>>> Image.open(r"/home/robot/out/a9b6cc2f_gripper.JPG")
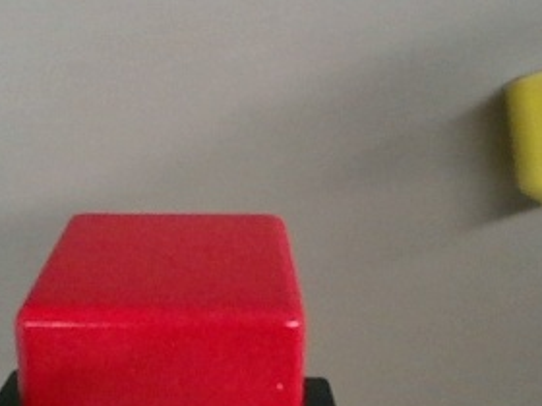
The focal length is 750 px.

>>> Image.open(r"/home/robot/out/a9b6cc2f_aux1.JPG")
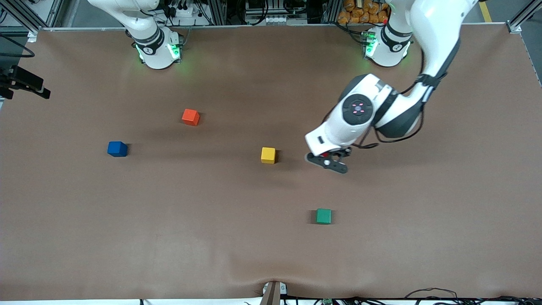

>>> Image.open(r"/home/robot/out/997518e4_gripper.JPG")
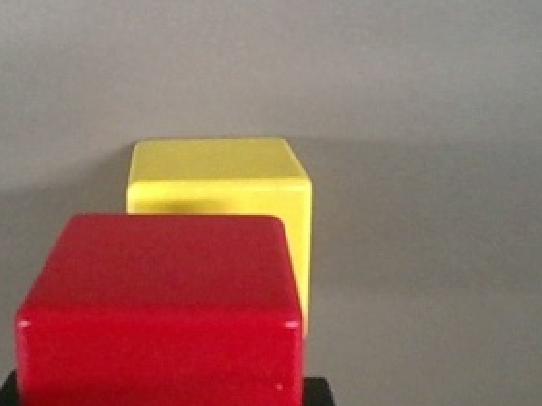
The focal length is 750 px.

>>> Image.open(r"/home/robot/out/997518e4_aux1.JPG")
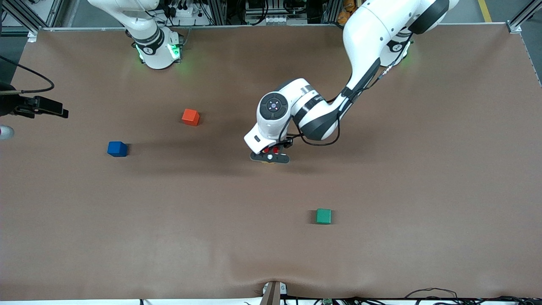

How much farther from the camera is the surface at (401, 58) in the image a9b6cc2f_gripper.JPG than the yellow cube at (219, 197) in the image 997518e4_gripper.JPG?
10.9 centimetres
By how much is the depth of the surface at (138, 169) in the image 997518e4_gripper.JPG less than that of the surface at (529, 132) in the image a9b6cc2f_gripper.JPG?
9.9 centimetres
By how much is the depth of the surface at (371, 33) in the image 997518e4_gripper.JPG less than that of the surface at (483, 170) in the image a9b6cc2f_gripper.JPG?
9.1 centimetres
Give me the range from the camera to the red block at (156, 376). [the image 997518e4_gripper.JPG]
~13.2 centimetres
